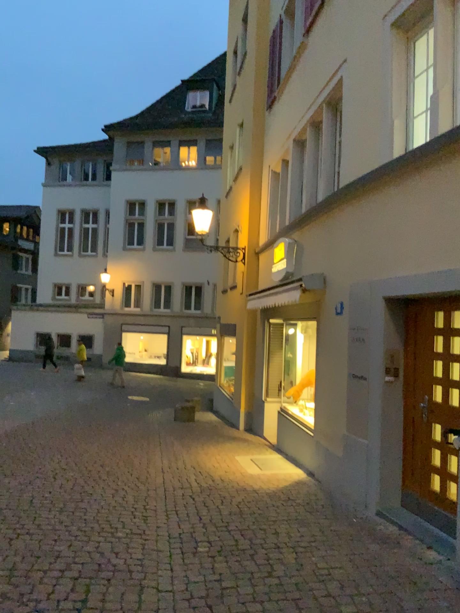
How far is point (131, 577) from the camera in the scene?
3.24 meters

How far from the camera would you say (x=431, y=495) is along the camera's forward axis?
445cm

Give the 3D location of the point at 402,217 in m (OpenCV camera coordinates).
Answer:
(1.56, -0.74, 4.57)

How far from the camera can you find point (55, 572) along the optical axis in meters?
3.19

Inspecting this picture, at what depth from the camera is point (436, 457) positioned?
4430 millimetres

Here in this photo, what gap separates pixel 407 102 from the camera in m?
4.76

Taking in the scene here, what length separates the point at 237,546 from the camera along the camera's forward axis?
382cm

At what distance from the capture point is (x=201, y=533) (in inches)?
159

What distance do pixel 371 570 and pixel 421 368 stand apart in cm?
187

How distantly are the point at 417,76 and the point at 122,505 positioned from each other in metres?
4.75

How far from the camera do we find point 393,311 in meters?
4.97

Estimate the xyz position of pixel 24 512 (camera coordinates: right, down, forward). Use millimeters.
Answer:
(-1673, 1735, 4152)

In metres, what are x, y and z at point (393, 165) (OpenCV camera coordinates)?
(1.51, -1.24, 4.68)

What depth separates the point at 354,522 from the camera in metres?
4.41
